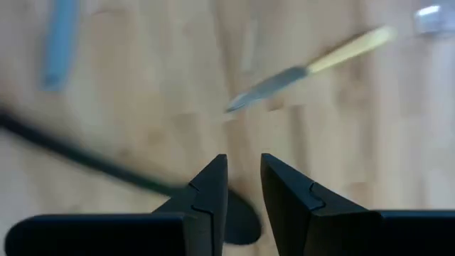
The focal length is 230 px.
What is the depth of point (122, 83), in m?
0.255
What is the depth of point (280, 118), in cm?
28.7
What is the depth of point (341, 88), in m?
0.291
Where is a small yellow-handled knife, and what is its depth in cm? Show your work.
Location: (378, 36)
Opposite edges: (229, 104), (394, 29)
Apparent span = sqrt((394 - 229)**2 + (104 - 29)**2) = 181 px
Actual span ~ 22.6 cm
Distance from the camera = focal length * actual span / apparent span = 230 * 22.6 / 181 = 28.7 cm
